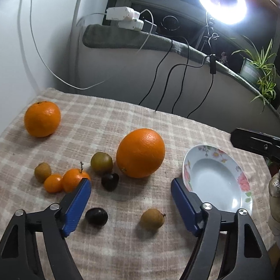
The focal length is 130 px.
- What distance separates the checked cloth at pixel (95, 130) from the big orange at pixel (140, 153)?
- 4.8 inches
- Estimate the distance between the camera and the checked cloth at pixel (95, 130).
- 9.7 inches
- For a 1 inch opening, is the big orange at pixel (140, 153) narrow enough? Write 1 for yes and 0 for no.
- 0
